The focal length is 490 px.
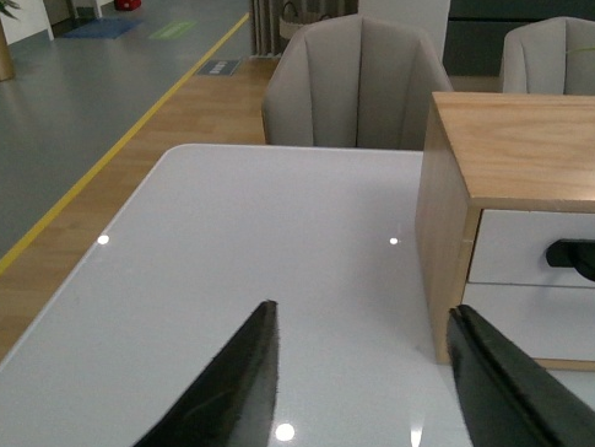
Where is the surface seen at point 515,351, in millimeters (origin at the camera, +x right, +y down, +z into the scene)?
(37, 22, 82)

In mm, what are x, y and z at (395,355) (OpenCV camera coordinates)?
(109, 145, 539)

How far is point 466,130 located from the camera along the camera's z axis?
515 mm

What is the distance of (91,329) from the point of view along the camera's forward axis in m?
0.586

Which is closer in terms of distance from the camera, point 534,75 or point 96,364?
point 96,364

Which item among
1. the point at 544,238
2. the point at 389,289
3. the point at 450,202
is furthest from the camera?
the point at 389,289

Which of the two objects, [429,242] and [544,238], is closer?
[544,238]

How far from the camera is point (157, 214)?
2.620 feet

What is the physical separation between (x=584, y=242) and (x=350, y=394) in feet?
0.868

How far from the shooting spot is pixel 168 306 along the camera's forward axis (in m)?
0.619

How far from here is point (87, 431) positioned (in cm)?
47.5

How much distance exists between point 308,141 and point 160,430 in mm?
1184

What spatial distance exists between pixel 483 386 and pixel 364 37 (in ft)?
3.884

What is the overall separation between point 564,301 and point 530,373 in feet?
1.430

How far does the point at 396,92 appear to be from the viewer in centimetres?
118.8

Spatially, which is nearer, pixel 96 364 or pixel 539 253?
pixel 539 253

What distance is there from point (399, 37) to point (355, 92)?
6.56 inches

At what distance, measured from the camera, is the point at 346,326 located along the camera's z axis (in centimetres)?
58.0

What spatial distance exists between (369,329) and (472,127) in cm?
25.7

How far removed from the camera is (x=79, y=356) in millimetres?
551

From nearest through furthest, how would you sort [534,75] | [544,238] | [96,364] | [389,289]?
[544,238] < [96,364] < [389,289] < [534,75]

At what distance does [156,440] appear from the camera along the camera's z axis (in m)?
0.065

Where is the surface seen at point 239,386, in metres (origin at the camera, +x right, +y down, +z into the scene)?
(-0.009, 0.024, 0.074)
